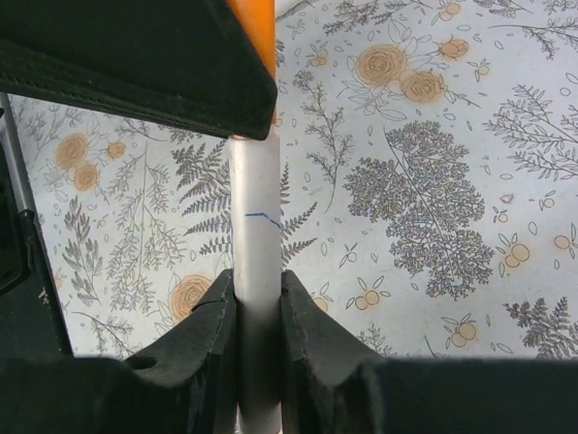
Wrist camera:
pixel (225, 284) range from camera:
4.9 in.
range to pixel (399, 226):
12.3 in.
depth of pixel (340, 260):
12.5 in.
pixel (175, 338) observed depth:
3.4 in.
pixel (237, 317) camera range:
4.4 in.
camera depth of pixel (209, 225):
14.1 in.
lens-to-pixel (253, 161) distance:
4.0 in.
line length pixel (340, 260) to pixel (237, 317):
8.3 in.
